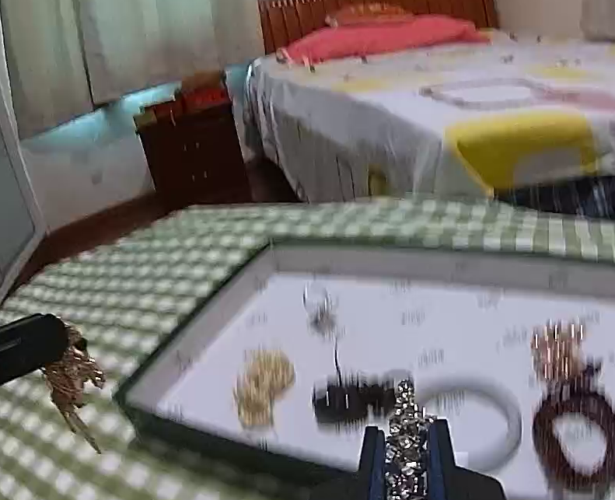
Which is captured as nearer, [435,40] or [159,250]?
[159,250]

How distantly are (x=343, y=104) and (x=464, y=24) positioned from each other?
161.9cm

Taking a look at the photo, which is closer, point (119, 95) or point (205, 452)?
point (205, 452)

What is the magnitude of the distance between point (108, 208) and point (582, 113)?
2.493 m

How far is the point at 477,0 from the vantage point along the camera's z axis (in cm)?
250.8

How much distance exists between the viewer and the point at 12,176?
2.178m

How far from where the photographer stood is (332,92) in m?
0.994

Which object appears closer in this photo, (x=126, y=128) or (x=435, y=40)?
(x=435, y=40)

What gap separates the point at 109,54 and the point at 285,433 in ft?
7.899

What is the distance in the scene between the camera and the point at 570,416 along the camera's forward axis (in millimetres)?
223

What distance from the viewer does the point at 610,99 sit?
677 millimetres

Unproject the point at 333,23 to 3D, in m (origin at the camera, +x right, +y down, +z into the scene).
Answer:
(0.081, -1.163, 2.253)

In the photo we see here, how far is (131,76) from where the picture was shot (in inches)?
87.97

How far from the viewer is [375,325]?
0.345 metres

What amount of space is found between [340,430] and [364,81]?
3.115 feet

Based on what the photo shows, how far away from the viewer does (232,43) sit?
230.1 centimetres

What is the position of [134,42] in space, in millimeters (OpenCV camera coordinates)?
(-921, -1077, 2182)

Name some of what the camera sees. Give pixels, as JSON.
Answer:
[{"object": "dark bracelet", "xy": [348, 400]}, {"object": "pale bangle", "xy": [480, 412]}]
